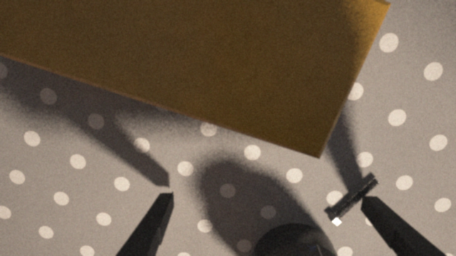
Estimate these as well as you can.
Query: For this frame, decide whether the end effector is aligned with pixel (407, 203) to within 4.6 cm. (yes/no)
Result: No.
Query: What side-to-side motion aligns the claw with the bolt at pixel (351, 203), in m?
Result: right by 0.041
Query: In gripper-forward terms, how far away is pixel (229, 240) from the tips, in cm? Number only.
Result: 0.9
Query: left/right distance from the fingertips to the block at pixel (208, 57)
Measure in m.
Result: left by 0.025
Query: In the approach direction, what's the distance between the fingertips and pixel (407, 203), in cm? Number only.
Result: 0.7
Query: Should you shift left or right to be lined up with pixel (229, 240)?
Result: left
